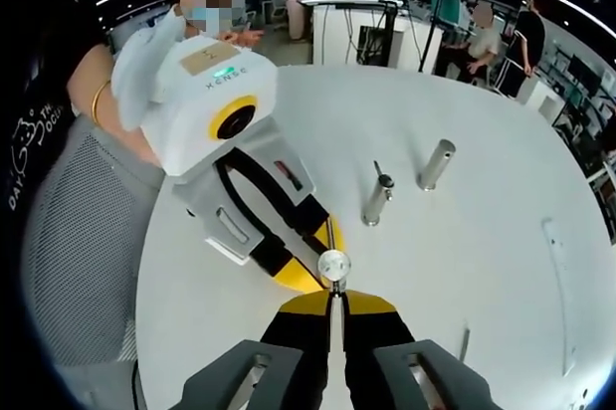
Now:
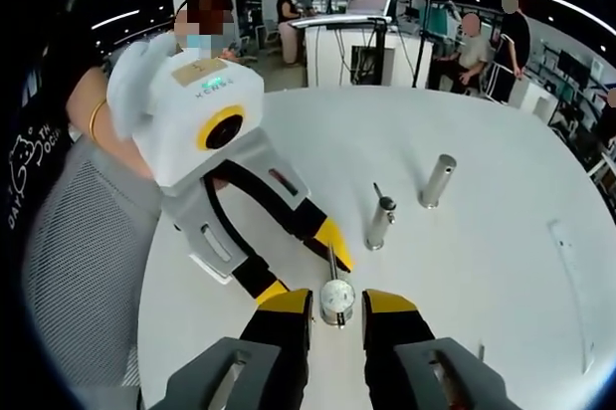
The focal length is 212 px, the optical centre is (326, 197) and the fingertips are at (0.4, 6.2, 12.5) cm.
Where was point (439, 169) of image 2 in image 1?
[438, 153]
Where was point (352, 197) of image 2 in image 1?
[352, 174]
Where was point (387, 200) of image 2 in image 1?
[386, 178]
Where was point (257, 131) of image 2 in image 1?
[267, 120]
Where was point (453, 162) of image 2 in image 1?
[452, 148]
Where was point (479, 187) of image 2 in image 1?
[476, 175]
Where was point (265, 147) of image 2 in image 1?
[274, 137]
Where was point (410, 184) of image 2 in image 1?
[409, 166]
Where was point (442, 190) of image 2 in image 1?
[440, 174]
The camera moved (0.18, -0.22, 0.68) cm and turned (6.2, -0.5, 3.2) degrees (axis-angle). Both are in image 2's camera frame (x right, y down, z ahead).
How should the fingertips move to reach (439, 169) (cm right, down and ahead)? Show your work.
Match in image 1: (438, 153)
Lens distortion: too large to triangulate
Depth by eye ~ 18.8 cm
Right of the camera ~ 11.2 cm
Down from the camera ~ -2.8 cm
From the fingertips = (right, down, depth) - fingertips = (11.2, -2.8, 18.8) - (0.4, 6.2, 12.5) = (10.8, -9.0, 6.3) cm
If I closed now, would that point be between the fingertips? no
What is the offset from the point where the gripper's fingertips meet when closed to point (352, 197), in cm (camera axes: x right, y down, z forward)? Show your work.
Match in image 1: (352, 174)
Lens distortion: small
Without the rotation = (352, 174) rotated by (-6.2, 0.5, -3.2) degrees = (353, 196)
Parallax in x = 353 - 352 = 1 px, too small to triangulate
Depth by eye ~ 23.7 cm
Right of the camera = (x - centre x) * depth / focal length = (352 - 326) * 23.7 / 212 = 2.9 cm
Down from the camera = (y - centre y) * depth / focal length = (197 - 197) * 23.7 / 212 = 0.0 cm
From the fingertips = (right, down, depth) - fingertips = (2.9, 0.0, 23.7) - (0.4, 6.2, 12.5) = (2.5, -6.2, 11.2) cm
If I closed now, would that point be between the fingertips? no
